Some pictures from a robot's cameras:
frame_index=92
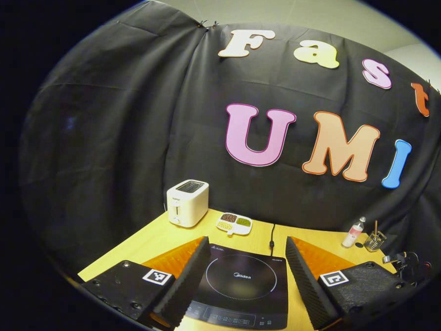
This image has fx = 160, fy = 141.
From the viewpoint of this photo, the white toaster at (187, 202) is 56.5 centimeters away.
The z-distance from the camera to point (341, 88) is 46.4 centimeters.
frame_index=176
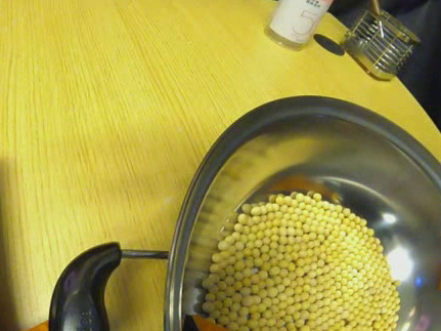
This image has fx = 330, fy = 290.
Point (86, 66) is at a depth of 25.5 centimeters.
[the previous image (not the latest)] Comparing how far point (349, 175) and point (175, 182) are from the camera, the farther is point (175, 182).
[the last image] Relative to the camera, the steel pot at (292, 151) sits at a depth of 20.3 centimeters.
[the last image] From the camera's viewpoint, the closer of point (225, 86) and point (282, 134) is point (282, 134).
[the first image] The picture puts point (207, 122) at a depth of 73.3 centimeters.
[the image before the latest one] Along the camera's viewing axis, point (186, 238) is 53.9 centimeters out.
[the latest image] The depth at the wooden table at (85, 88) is 24.0 centimeters.
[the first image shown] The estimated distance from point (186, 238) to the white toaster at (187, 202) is 15.9 centimeters.
